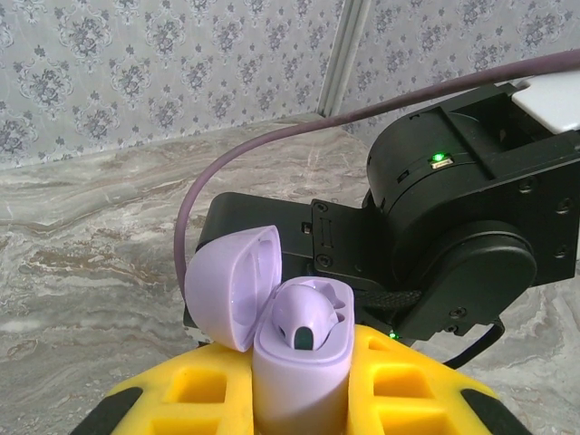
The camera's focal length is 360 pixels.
Question: Looking at this image, is the seated lavender earbud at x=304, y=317 narrow enough for a gripper whose fingers open to 1 inch? Return a boolean.
Answer: True

Question: Along the camera's axes, how far is it from the lid at x=232, y=275 to the seated lavender earbud at x=304, y=317 in each of left/right, up/down and forward/back?
Answer: 0.5 inches right, then 0.3 inches down, then 0.1 inches forward

